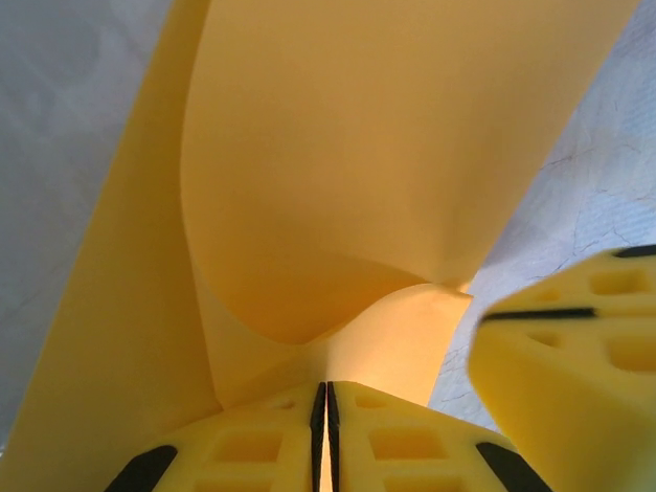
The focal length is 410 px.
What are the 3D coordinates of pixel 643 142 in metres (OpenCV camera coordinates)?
(0.120, -0.039, 0.157)

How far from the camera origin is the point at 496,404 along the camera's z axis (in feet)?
0.28

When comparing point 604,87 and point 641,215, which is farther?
point 641,215

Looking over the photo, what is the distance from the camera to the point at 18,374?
50mm

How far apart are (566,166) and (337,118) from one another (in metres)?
0.09

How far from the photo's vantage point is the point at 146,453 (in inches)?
2.36

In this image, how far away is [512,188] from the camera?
10.4cm

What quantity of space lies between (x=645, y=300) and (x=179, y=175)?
0.279 ft

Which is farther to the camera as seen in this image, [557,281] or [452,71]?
[557,281]

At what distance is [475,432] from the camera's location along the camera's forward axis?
0.07 metres

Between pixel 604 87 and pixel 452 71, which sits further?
pixel 604 87

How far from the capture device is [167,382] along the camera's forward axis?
0.200 feet

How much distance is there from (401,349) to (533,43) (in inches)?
2.90

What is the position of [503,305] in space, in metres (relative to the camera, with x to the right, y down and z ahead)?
(0.039, 0.013, 0.091)

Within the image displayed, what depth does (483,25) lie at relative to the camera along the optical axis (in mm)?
71

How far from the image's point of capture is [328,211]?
6.8 cm

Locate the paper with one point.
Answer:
(337, 181)
